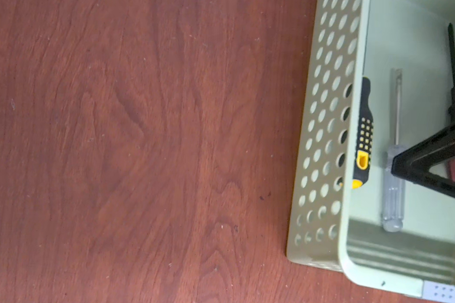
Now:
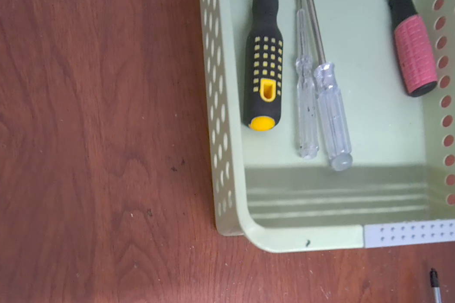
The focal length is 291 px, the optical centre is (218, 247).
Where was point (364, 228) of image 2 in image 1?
[424, 283]
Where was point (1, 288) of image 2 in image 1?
[109, 260]
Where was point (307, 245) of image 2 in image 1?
[382, 285]
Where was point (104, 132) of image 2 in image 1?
[215, 155]
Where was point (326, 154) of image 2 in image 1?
[381, 215]
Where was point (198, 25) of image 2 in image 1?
[302, 91]
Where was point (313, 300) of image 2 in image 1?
out of view
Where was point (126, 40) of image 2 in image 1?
[246, 89]
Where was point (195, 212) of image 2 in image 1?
[271, 237]
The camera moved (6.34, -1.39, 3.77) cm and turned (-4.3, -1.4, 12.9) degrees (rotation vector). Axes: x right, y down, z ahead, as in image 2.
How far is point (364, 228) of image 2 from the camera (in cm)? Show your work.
Same point in image 1: (424, 283)
Lens distortion: small
Corrected for the turn = (424, 283) rotated by (4.3, 1.4, -12.9) degrees = (435, 213)
Disparity in x = 435 - 364 = 71 px
Pixels from centre = 435 - 218 = 217 px
Depth = (focal length * move right - pixels from centre * move ahead) / disparity = (291 * 6.34 - 217 * 3.77) / 71 = (1844.94 - 818.09) / 71 = 1026.85 / 71 = 14.5 cm
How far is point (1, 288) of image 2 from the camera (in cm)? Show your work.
Same point in image 1: (109, 260)
Lens distortion: small
Corrected for the turn = (109, 260) rotated by (4.3, 1.4, -12.9) degrees = (120, 261)
Disparity in x = 120 - 1 = 119 px
Pixels from centre = 120 - 218 = -98 px
Depth = (focal length * move right - pixels from centre * move ahead) / disparity = (291 * 6.34 - (-98) * 3.77) / 119 = (1844.94 - (-369.46)) / 119 = 2214.4 / 119 = 18.6 cm
